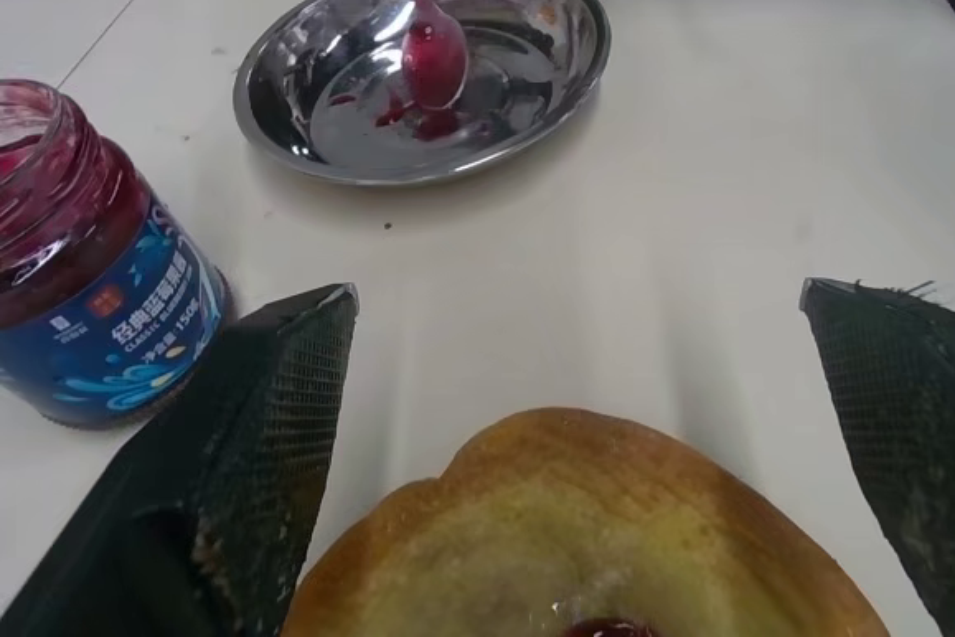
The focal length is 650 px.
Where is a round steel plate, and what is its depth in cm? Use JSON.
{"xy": [545, 2], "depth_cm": 25.6}
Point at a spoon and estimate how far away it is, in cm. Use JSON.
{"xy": [426, 28], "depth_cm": 23.1}
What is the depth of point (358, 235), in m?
0.217
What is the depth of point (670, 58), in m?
0.262
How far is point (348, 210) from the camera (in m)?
0.226
